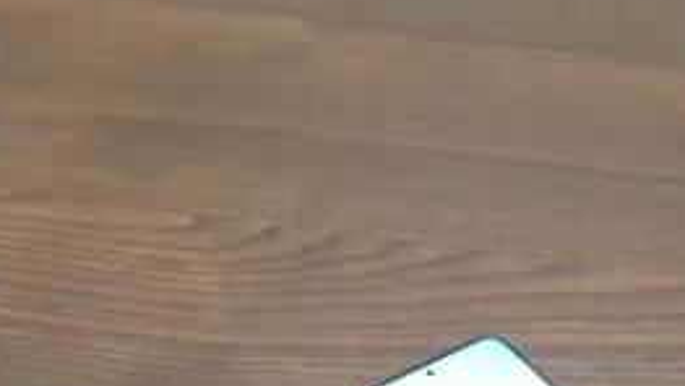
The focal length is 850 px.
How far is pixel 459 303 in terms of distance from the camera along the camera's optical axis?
37.1cm

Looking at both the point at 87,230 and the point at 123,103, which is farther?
the point at 123,103

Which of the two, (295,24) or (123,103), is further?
(295,24)

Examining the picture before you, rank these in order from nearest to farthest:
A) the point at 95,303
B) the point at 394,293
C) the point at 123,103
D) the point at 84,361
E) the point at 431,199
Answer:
the point at 84,361 < the point at 95,303 < the point at 394,293 < the point at 431,199 < the point at 123,103

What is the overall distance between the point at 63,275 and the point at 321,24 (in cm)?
31.0

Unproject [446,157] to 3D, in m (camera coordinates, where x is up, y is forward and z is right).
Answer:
(0.020, 0.473, 0.058)

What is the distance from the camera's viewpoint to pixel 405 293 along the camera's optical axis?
1.227ft

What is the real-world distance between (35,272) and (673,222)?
31.2 centimetres

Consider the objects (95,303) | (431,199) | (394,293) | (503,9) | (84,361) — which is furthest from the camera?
(503,9)

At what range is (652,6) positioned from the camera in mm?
594

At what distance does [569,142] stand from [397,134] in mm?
104

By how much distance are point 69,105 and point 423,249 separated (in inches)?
8.73

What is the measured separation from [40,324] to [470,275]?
185 mm

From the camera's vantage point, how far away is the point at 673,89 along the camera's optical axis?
0.573 metres

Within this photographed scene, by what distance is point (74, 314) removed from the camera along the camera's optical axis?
0.344 m

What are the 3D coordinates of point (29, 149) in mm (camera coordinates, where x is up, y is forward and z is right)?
(23, 438, -162)

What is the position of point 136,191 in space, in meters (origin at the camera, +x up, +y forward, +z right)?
(0.001, 0.418, -0.101)

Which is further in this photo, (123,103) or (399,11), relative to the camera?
(399,11)

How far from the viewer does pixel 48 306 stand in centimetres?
34.5

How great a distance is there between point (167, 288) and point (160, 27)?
0.889 feet

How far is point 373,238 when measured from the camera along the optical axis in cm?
40.4

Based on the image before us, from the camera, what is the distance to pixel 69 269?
1.201 ft

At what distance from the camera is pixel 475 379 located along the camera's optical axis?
1.067ft
